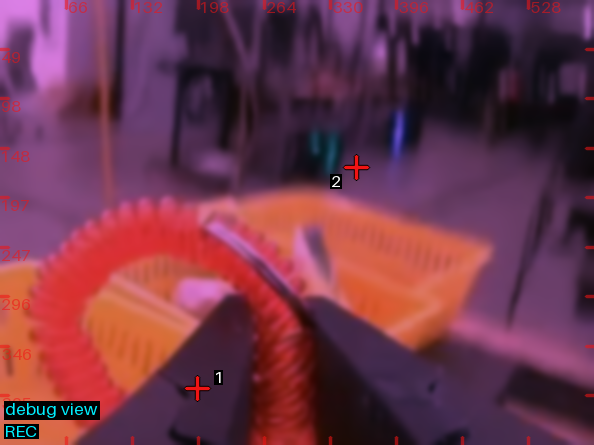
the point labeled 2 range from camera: 17.7 ft
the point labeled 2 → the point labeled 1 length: 17.6 ft
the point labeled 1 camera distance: 0.2 ft
